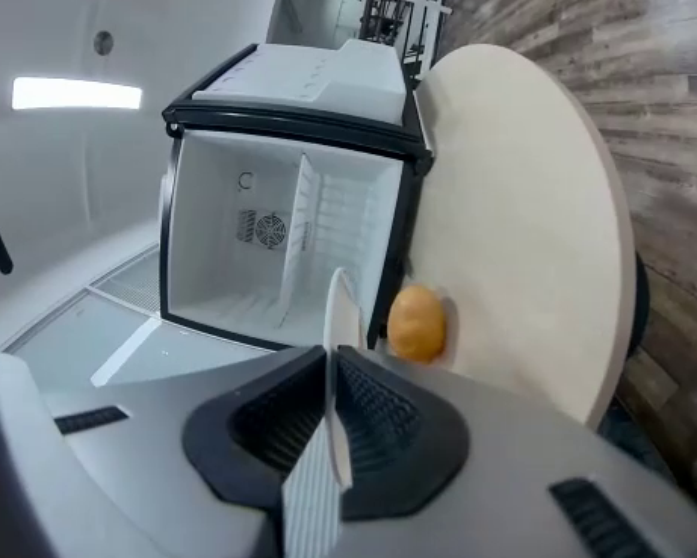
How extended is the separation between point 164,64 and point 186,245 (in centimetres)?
319.2

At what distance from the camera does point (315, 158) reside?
0.398 metres

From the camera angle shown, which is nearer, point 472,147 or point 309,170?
point 472,147

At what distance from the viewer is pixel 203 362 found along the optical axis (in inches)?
36.51

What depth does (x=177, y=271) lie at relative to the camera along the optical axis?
0.416 metres

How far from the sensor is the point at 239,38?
1.627 meters

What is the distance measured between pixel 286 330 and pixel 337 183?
379mm

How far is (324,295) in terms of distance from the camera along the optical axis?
0.644 m

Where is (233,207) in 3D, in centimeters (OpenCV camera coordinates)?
(-31.5, -18.7, 55.9)

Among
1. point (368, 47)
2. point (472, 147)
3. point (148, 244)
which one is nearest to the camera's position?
point (472, 147)

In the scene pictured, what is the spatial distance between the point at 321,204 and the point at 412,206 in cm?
25.6

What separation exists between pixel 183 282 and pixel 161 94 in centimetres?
314.4

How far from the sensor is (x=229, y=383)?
7.2 cm

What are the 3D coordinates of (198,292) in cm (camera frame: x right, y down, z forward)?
(-36.5, 4.4, 50.4)

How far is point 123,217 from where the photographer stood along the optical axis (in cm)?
182.0

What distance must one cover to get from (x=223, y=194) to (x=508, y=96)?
61.0 cm

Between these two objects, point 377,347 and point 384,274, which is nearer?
point 384,274

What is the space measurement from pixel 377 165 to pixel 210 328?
46.5cm

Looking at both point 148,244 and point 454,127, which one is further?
point 148,244

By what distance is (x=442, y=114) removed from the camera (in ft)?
1.029

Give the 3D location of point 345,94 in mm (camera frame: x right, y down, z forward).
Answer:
(-2, -280, 280)

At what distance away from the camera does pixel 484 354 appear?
7.38 inches

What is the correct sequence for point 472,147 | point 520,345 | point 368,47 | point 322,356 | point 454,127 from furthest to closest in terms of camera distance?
1. point 368,47
2. point 454,127
3. point 472,147
4. point 520,345
5. point 322,356
